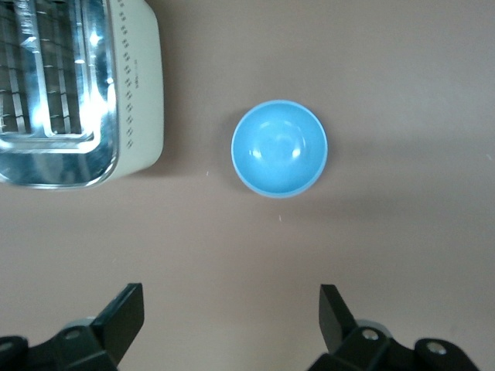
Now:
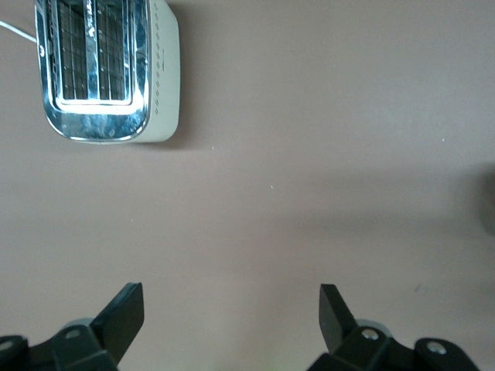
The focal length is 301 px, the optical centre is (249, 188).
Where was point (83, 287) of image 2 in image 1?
hidden
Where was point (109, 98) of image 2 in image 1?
[65, 130]
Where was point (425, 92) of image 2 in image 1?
[468, 97]
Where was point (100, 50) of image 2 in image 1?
[48, 65]
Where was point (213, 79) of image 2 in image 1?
[205, 89]
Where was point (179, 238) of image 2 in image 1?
[172, 279]
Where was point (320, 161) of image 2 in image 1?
[339, 185]
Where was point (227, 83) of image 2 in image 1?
[223, 94]
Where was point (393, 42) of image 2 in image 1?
[429, 35]
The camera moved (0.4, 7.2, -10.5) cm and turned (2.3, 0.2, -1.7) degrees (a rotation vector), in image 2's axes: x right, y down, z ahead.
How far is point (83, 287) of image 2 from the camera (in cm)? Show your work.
Same point in image 1: hidden, so can't triangulate
Depth by eye ≈ 64.3 cm
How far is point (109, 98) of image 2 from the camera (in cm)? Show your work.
Same point in image 1: (65, 130)
Lens distortion: small
Corrected for the turn = (65, 130) rotated by (-2.3, -0.2, 1.7) degrees = (67, 137)
Disparity in x = 67 − 109 = -42 px
Pixels from centre = 67 − 249 = -182 px
Depth = (focal length × move right − pixels from centre × move ahead) ÷ disparity = (301 × 0.4 − (-182) × (-10.5)) ÷ (-42) = (120.4 − 1911) ÷ (-42) = -1790.6 ÷ (-42) = 42.6 cm
